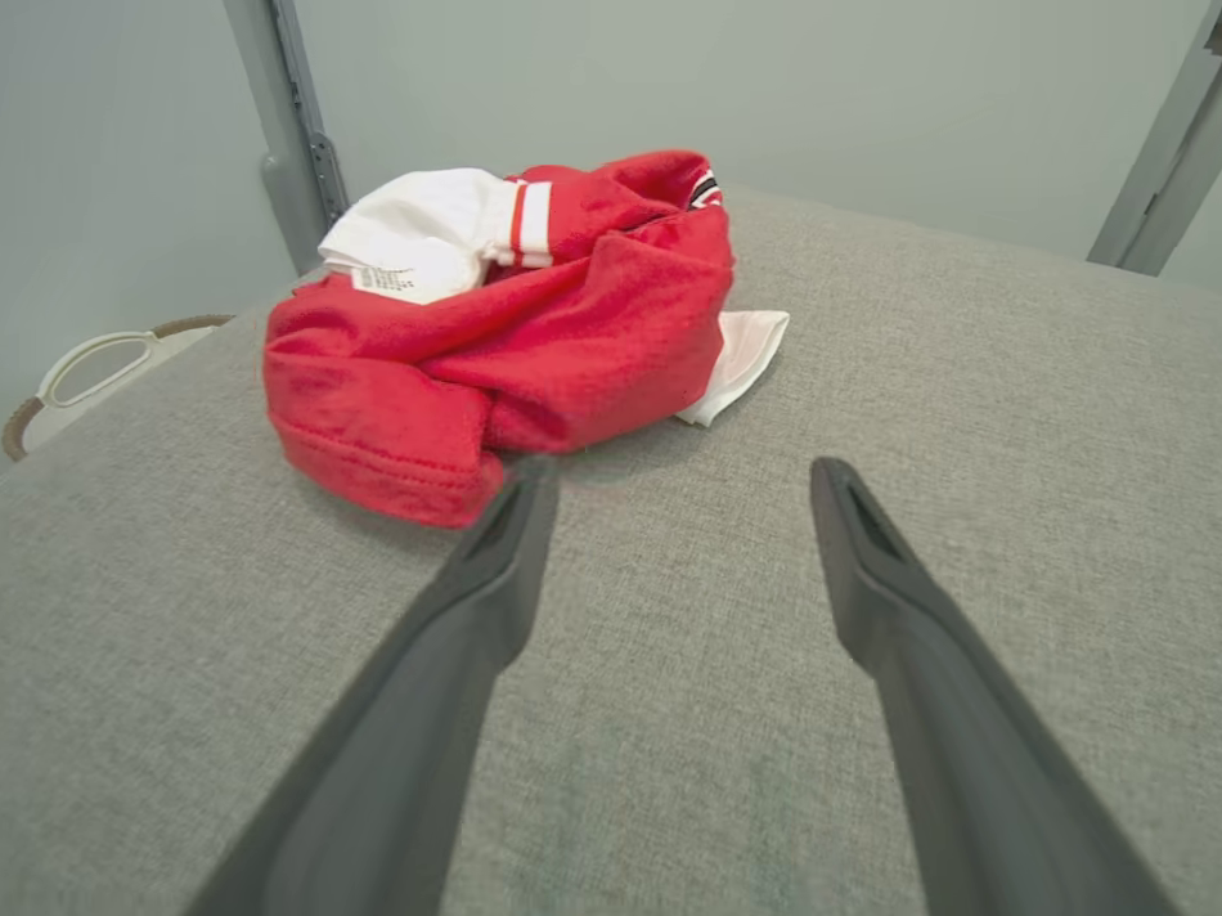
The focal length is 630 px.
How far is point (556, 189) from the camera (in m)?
0.239
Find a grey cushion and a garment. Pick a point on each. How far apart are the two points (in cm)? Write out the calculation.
Grey cushion: at (1178, 474), depth ≈ 22.7 cm
Garment: at (539, 362), depth ≈ 19.8 cm
Difference across the image ≈ 23.2 cm
Depth difference = 22.7 - 19.8 = 2.9 cm
Total distance = √(difference across the image² + depth difference²) = √(23.2² + 2.9²) = 23.4 cm
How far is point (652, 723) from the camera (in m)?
0.160
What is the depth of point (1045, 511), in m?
0.210
